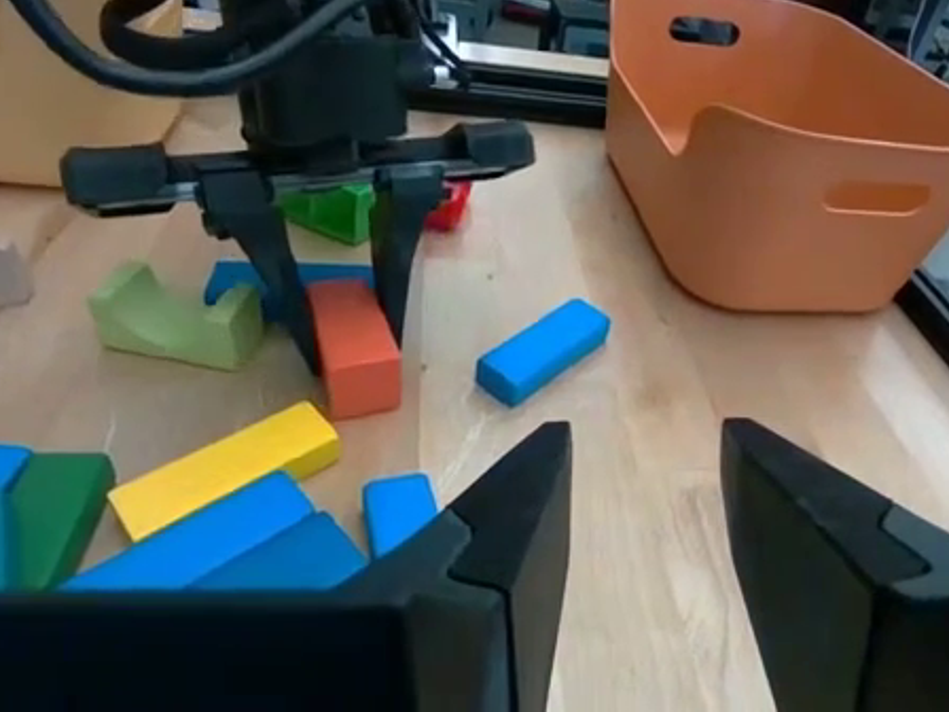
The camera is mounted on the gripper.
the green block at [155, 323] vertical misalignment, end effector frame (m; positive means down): 0.043
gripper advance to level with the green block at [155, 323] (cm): 17.8
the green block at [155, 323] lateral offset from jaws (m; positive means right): -0.191
